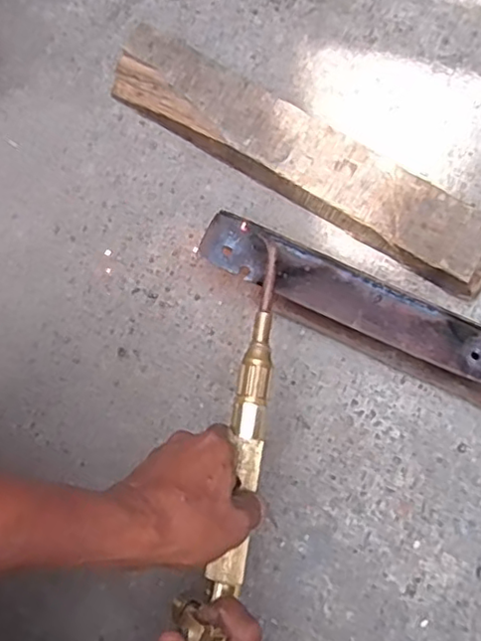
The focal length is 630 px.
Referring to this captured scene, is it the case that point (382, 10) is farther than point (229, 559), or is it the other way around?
point (382, 10)

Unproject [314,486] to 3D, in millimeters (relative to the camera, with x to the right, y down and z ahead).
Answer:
(64, 145, 564)

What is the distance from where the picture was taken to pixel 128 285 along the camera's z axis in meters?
0.588

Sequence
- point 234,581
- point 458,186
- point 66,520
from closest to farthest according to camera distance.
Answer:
1. point 66,520
2. point 234,581
3. point 458,186

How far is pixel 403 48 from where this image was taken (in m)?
0.660

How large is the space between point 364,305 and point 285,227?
11.7cm

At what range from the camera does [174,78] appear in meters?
0.592

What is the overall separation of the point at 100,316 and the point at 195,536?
0.873 ft

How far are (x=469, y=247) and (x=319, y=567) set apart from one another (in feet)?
1.007

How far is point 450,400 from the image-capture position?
585 millimetres

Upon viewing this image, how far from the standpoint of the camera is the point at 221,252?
21.46 inches

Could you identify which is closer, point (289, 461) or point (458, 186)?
point (289, 461)

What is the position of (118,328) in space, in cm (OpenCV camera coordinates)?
(-11.3, 0.7, 57.9)

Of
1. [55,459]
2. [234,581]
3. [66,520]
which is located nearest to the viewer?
[66,520]

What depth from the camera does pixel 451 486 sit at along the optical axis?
1.868ft

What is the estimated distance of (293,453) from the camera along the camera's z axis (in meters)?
0.569

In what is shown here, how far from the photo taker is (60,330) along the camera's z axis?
575mm

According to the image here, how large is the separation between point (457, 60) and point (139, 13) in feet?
1.094

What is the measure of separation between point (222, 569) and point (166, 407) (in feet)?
0.514

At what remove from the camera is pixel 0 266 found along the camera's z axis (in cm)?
58.3

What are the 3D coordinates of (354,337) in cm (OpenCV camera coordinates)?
(10.3, 1.5, 58.3)

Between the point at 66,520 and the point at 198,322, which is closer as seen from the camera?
the point at 66,520

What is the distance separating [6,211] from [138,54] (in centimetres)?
19.6
